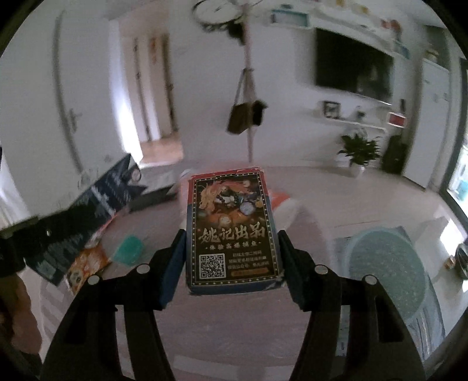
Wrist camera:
Prompt: Would you mind estimating how wide the glossy printed card box at column 232, row 229 is?
(a) 2.4 inches (b) 3.9 inches (c) 6.2 inches (d) 1.5 inches
Response: a

Prompt: depth from camera for the glossy printed card box at column 232, row 229
(a) 2.4 inches (b) 4.8 inches
Response: b

